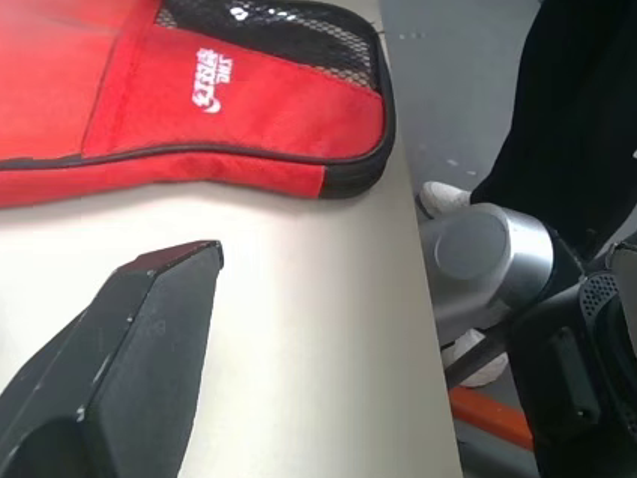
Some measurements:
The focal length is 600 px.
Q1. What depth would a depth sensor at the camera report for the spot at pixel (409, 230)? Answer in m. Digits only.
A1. 0.245

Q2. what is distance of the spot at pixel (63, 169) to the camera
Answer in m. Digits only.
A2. 0.202

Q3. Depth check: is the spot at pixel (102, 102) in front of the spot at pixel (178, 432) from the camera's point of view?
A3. Nope

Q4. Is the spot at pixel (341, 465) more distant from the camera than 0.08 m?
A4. Yep

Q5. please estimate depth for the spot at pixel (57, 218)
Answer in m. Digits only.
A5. 0.207

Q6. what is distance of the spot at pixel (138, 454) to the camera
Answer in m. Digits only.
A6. 0.069

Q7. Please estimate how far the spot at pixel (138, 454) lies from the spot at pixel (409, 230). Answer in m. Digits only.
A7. 0.187

